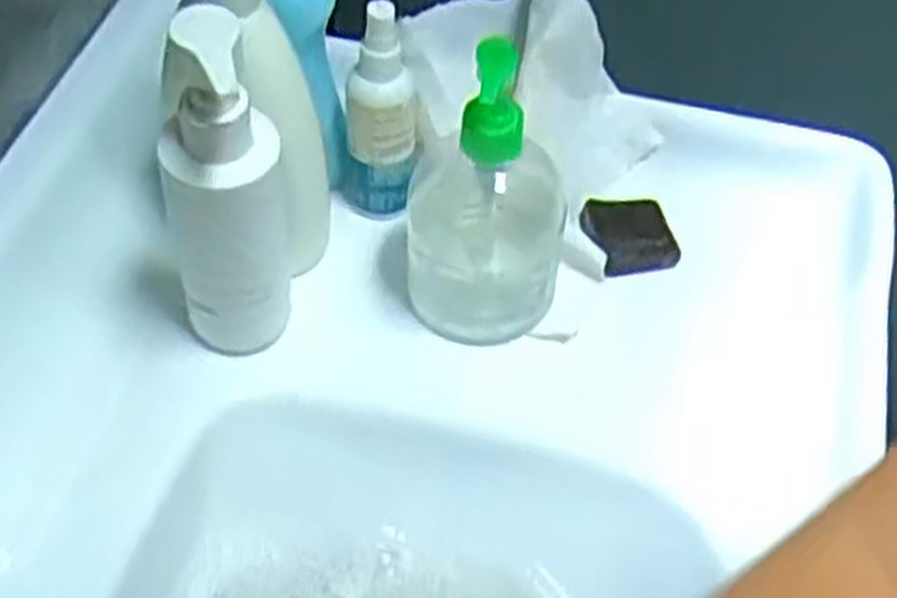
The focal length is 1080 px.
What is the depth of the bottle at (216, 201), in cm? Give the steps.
Endpoints: (202, 5), (240, 356)
True size ≈ 16.3 cm
Apparent size = √((240 − 202)² + (356 − 5)²) = 353 px
Depth = focal length × true size ÷ apparent size = 1080 × 16.3 ÷ 353 = 49.9 cm
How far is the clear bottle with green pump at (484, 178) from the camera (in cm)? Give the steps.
Endpoints: (499, 35), (476, 346)
True size ≈ 15.8 cm
Apparent size = √((499 − 476)² + (346 − 35)²) = 312 px
Depth = focal length × true size ÷ apparent size = 1080 × 15.8 ÷ 312 = 54.7 cm
